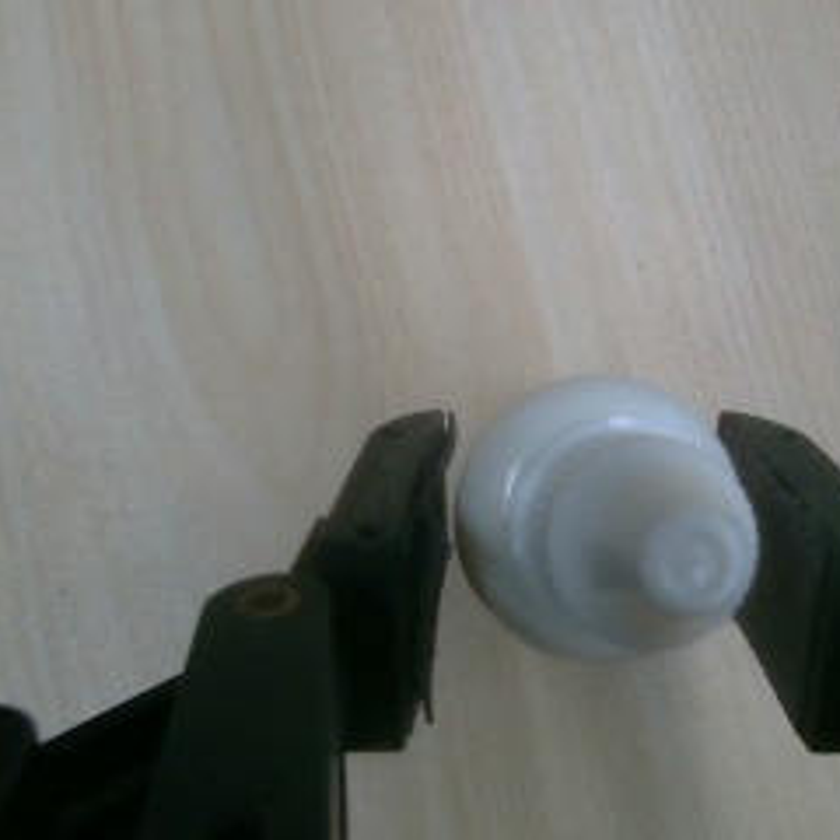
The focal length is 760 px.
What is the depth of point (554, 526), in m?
0.079
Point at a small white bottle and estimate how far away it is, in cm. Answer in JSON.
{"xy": [603, 516], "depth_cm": 7.6}
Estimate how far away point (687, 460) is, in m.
0.077
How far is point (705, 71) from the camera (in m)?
0.131
